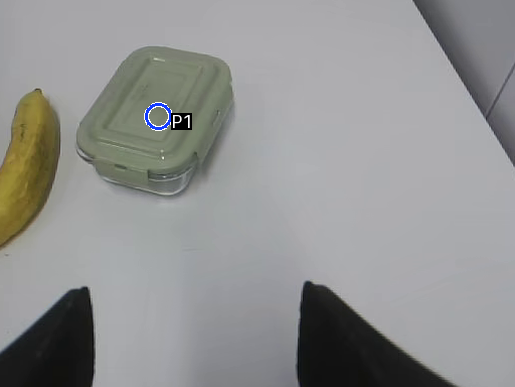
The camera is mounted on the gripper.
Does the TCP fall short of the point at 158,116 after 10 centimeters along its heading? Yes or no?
yes
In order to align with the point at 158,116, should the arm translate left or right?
left
